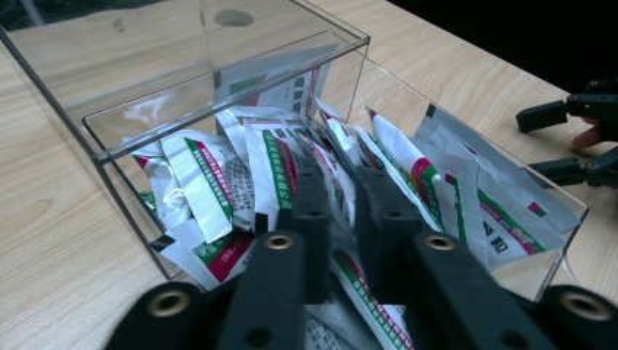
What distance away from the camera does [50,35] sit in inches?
9.99

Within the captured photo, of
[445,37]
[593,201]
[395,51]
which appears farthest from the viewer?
[445,37]

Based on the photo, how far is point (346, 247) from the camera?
96 mm

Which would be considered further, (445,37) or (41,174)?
(445,37)

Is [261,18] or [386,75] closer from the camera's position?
[386,75]

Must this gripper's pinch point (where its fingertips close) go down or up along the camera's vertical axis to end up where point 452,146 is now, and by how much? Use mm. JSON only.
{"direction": "up", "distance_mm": 21}

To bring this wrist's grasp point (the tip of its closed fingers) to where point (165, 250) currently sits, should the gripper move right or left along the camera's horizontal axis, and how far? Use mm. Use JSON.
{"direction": "left", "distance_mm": 59}

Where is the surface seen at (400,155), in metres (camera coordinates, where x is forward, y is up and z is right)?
(0.145, 0.009, 0.042)

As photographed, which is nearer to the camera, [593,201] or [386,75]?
[386,75]

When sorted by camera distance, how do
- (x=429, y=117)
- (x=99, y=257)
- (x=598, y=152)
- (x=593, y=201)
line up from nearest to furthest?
(x=429, y=117), (x=99, y=257), (x=593, y=201), (x=598, y=152)

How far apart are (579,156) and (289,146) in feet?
1.091

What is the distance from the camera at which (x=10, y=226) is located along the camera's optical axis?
200 mm

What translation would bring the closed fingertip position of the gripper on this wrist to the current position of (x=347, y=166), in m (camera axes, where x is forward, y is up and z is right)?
(0.035, 0.011, 0.008)

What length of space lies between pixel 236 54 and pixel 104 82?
12.2cm

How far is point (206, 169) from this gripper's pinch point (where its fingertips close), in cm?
5.7

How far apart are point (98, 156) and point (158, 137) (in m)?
0.020

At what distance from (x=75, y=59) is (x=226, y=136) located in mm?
214

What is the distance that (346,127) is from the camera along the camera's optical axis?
0.551ft

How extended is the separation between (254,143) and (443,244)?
87 mm

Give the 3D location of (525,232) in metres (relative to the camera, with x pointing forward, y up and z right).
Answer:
(0.135, -0.025, 0.093)

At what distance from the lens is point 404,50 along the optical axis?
1.334 ft

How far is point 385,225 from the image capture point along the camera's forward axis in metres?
0.075

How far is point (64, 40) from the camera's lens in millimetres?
259

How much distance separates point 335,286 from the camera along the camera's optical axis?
0.349ft

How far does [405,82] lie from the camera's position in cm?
36.0

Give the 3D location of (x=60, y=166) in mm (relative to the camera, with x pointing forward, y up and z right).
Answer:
(232, 6, -184)

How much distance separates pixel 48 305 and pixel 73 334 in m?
0.024
